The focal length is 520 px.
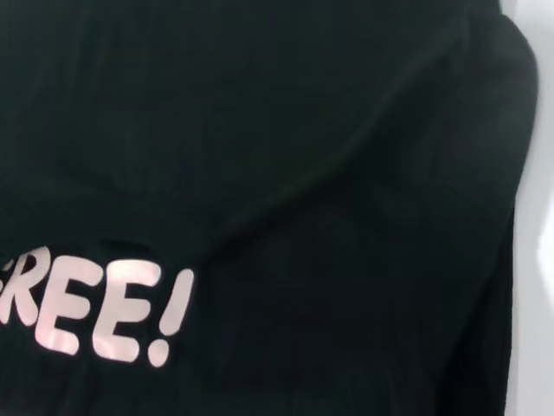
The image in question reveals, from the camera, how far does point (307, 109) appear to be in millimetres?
287

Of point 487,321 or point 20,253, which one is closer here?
point 487,321

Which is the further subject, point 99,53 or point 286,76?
point 99,53

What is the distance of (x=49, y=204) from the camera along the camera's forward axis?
1.141ft

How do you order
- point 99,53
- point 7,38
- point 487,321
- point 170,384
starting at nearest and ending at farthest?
point 487,321
point 170,384
point 99,53
point 7,38

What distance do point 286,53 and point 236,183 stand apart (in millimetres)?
82

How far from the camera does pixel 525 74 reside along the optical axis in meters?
0.244

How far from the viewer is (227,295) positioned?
0.273 metres

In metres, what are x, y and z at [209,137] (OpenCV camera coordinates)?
(-0.043, -0.043, 0.310)

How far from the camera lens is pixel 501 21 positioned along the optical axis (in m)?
0.258

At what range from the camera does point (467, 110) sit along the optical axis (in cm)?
25.1

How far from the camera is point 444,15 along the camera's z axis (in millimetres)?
269

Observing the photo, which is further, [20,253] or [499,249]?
[20,253]

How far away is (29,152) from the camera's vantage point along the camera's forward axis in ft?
1.234

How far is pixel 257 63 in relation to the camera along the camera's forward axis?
0.312 meters

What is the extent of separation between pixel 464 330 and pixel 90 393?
0.658 feet

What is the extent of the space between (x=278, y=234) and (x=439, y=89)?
107 mm

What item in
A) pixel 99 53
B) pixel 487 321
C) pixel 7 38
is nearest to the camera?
pixel 487 321

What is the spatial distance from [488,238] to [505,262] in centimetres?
1.2

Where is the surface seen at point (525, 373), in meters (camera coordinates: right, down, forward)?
(0.094, 0.064, 0.205)

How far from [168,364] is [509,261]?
173mm

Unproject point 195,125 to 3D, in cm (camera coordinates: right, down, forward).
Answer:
(-5.3, -5.1, 31.8)

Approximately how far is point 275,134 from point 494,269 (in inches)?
5.26
